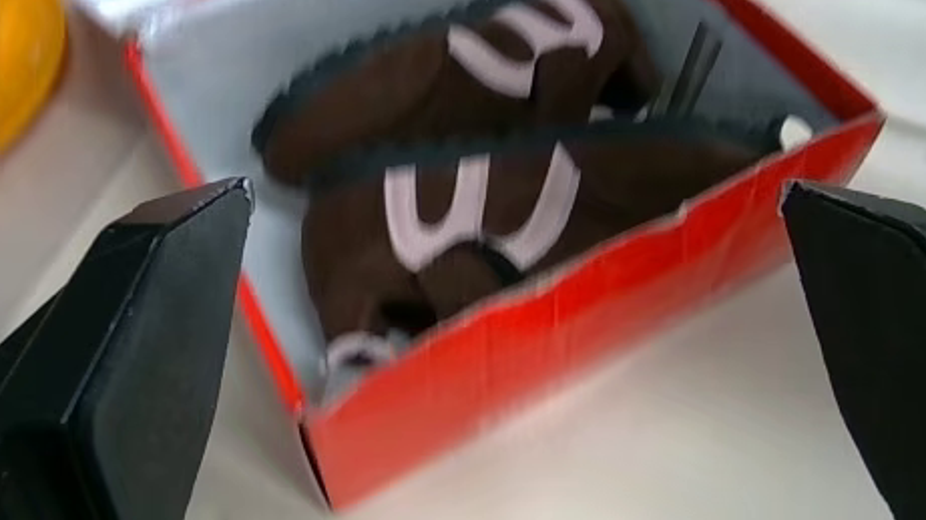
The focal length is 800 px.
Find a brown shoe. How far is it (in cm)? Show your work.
Position in the image: (549, 51)
Opposite edges: (262, 119), (638, 32)
Apparent span = √((638 − 262)² + (119 − 32)²) = 386 px
Physical span ≈ 15.4 cm
Depth = focal length × physical span ÷ apparent span = 800 × 15.4 ÷ 386 = 31.9 cm
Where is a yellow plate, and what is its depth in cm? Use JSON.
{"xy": [27, 35], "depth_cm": 37.1}
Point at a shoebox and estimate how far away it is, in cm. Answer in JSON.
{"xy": [227, 7], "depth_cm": 28.9}
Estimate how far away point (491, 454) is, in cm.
25.6
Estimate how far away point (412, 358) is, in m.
0.198
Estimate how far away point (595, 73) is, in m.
0.309
